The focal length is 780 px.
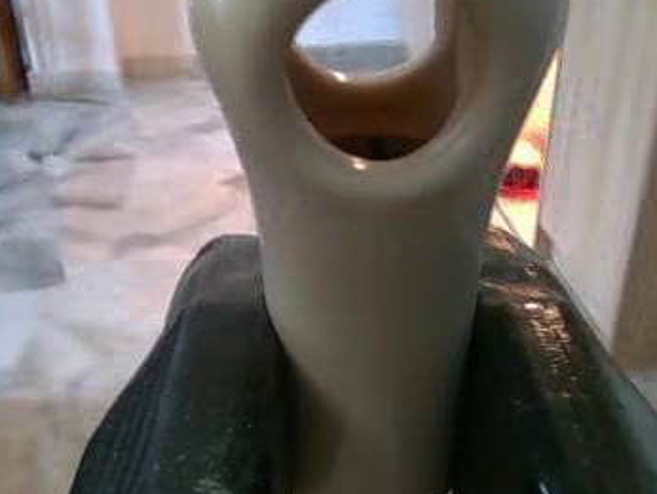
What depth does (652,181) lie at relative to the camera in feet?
4.166

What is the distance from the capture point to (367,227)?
0.203 ft

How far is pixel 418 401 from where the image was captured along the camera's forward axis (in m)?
0.074

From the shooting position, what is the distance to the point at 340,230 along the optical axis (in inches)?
2.46

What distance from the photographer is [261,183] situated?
6.5cm

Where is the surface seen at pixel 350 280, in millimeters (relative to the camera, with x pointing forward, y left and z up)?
(65, -2, -3)

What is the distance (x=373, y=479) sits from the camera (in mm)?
80

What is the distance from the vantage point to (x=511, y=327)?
7.4cm

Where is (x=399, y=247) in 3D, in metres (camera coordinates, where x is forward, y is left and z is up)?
(0.063, -0.006, 0.000)

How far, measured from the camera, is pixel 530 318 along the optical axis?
0.074m

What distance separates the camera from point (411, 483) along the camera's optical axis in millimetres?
82

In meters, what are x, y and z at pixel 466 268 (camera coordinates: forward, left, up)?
(0.068, -0.012, -0.002)
